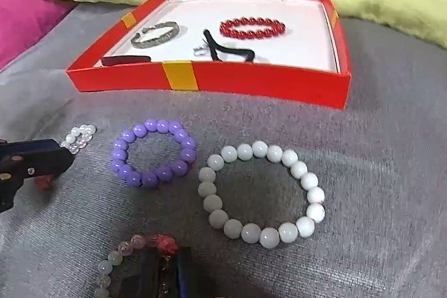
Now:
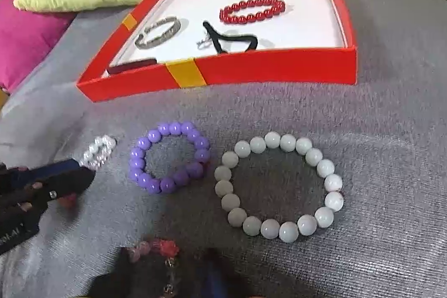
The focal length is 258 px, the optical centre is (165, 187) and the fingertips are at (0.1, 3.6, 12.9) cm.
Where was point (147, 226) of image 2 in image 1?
[123, 218]
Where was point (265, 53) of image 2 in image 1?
[261, 67]
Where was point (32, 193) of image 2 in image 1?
[11, 165]
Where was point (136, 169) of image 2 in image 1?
[118, 160]
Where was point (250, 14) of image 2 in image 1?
[250, 31]
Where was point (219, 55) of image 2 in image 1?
[215, 62]
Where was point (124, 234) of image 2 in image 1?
[97, 224]
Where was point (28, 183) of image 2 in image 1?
[7, 155]
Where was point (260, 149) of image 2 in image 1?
[247, 156]
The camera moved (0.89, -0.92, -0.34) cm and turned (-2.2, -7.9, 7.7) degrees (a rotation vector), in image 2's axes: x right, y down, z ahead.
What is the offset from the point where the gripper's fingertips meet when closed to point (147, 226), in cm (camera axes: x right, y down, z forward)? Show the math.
In image 1: (123, 218)
Lens distortion: small
Without the rotation = (123, 218) rotated by (2.2, 7.9, -7.7) degrees = (163, 211)
Disparity in x = 163 - 147 = 16 px
Pixels from centre = 163 - 165 = -2 px
Depth = (focal length · move right - pixels from centre · move ahead) / disparity = (258 · 0.89 - (-2) · (-0.34)) / 16 = (229.62 - 0.68) / 16 = 228.94 / 16 = 14.3 cm
Right of the camera = (x - centre x) · depth / focal length = (147 - 165) · 14.3 / 258 = -1.0 cm
Down from the camera = (y - centre y) · depth / focal length = (226 - 187) · 14.3 / 258 = 2.2 cm
Offset = (right, down, depth) - fingertips = (-1.0, 2.2, 14.3) - (0.1, 3.6, 12.9) = (-1.1, -1.4, 1.4) cm
Would closing now pinch that exact spot? no
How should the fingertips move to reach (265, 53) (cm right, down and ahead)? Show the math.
In image 1: (261, 67)
Lens distortion: too large to triangulate
Depth by eye ≈ 14.2 cm
Right of the camera ≈ 6.5 cm
Down from the camera ≈ -8.7 cm
Offset = (right, down, depth) - fingertips = (6.5, -8.7, 14.2) - (0.1, 3.6, 12.9) = (6.4, -12.3, 1.3) cm
Would closing now pinch that exact spot? no
